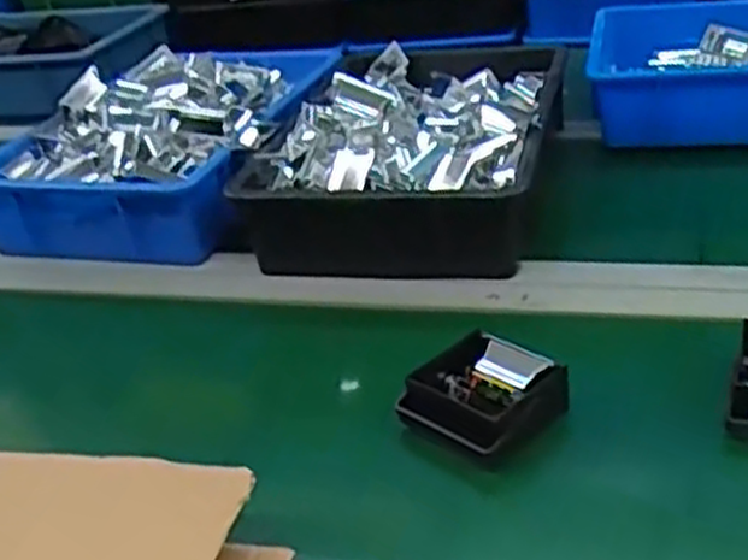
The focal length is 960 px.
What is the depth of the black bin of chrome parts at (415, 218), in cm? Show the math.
Edges: (227, 184), (531, 184)
Physical span ≈ 32.1 cm
Span in the image = 531 − 227 = 304 px
Distance from the camera = focal length × physical span / span in the image = 960 × 32.1 / 304 = 101.4 cm
